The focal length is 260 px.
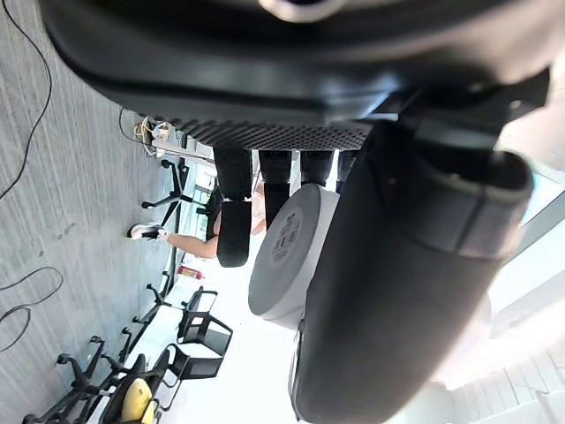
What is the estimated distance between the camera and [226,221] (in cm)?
15.1

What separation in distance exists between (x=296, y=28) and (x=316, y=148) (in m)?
0.057

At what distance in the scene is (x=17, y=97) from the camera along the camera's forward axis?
0.787m

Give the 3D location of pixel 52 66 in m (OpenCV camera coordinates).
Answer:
(-0.822, -0.533, 0.865)

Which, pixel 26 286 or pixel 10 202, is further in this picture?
pixel 26 286

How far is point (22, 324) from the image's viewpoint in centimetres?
115.6

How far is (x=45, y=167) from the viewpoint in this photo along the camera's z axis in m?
0.990

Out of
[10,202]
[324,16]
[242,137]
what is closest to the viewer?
[324,16]

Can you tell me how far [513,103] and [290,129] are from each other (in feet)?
0.185

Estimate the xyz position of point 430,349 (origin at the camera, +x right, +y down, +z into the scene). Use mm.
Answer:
(26, 24, 50)

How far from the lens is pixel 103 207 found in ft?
4.738

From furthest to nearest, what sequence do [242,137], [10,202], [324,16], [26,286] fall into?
[26,286], [10,202], [242,137], [324,16]

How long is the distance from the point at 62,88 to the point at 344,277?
4.357 ft

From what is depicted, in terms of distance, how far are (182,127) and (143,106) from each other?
0.022 m

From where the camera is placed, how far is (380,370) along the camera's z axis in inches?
2.10

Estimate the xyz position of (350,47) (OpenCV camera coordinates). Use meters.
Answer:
(0.008, -0.025, 0.038)

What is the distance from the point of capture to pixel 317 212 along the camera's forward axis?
0.324ft

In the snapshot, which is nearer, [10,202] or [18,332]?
[10,202]

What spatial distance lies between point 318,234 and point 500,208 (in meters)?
0.059

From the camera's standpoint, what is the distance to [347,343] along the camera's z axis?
53 millimetres

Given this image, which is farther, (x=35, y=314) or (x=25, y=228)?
(x=35, y=314)

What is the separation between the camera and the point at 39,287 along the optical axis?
1186 millimetres

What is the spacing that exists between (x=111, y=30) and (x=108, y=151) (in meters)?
1.603
